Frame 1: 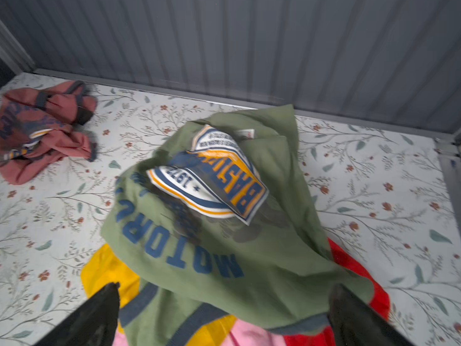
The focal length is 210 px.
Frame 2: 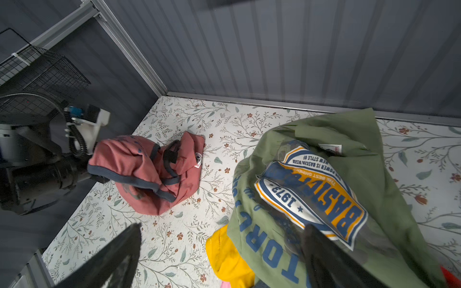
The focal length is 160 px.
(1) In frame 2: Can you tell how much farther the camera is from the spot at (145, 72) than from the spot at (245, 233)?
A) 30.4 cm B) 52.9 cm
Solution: B) 52.9 cm
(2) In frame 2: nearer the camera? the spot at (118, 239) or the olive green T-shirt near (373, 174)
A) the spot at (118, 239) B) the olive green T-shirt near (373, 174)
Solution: A) the spot at (118, 239)
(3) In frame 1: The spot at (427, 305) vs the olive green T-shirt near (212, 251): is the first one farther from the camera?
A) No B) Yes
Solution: B) Yes
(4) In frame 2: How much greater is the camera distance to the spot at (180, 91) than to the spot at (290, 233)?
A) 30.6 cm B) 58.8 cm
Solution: B) 58.8 cm
